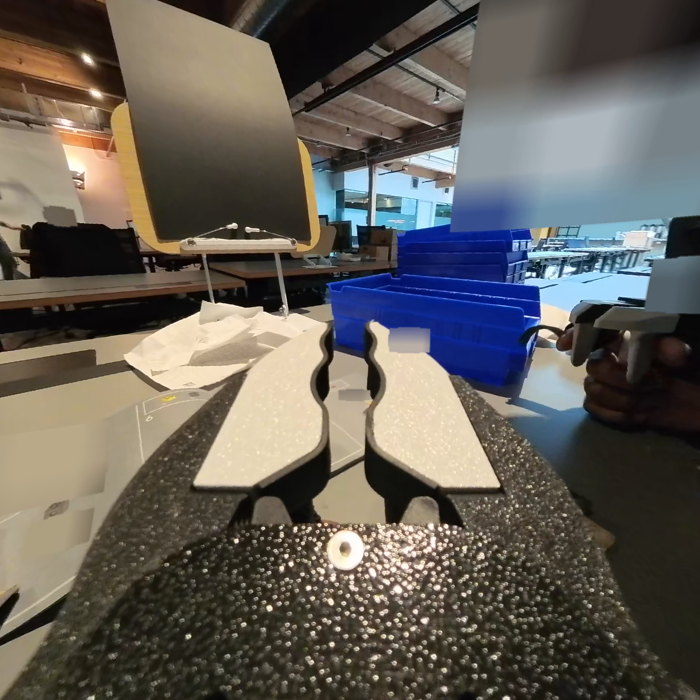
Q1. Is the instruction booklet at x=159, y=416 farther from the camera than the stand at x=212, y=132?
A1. No

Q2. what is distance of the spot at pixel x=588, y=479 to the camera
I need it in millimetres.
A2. 228 mm

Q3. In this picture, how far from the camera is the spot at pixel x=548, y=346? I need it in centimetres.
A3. 51.3 cm

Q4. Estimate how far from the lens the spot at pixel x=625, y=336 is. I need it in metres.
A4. 0.267 m

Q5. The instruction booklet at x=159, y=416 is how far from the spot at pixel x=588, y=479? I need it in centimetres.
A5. 33.5 cm

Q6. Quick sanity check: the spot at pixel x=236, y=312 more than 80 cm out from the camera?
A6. No

